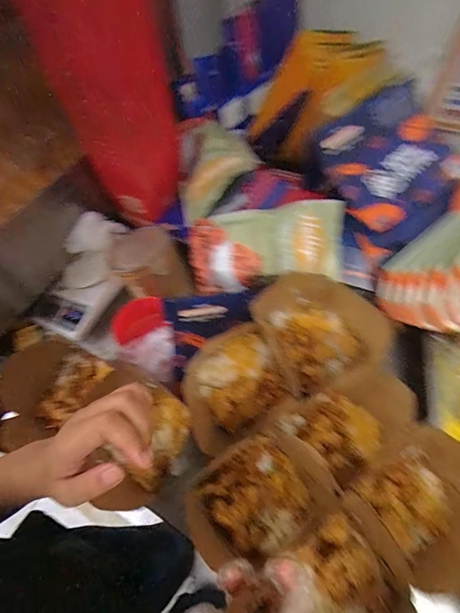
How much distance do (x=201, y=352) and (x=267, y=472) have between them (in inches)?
6.29

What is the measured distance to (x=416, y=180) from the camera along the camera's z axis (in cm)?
47.2

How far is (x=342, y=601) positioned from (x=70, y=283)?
1.810 feet

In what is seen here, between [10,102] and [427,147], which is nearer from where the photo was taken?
[10,102]

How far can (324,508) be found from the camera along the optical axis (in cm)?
37.7

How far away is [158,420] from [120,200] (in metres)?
0.353

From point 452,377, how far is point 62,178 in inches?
23.65

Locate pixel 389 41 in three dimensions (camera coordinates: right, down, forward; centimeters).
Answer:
(28.0, -46.6, 60.4)

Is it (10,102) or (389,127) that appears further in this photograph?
(389,127)

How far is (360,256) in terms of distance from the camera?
47.5 cm

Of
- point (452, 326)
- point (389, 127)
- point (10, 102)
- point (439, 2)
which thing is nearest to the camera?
point (10, 102)

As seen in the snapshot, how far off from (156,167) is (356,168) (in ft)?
0.951

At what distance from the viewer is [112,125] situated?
0.363 meters

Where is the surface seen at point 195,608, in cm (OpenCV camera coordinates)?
(-2.2, 19.0, 21.6)

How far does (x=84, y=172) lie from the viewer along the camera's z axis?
0.472 meters

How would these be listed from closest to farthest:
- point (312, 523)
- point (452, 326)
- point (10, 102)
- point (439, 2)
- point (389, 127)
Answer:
point (10, 102)
point (312, 523)
point (452, 326)
point (389, 127)
point (439, 2)

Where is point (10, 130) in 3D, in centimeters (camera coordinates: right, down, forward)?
(-22.4, -17.9, 35.1)

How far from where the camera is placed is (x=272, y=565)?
0.234 m

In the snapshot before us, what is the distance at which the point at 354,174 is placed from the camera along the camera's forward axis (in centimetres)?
47.9

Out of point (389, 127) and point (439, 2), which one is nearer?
point (389, 127)

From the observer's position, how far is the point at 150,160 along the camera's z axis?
0.488m

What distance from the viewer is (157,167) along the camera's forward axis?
0.517m

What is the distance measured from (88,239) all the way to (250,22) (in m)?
0.479
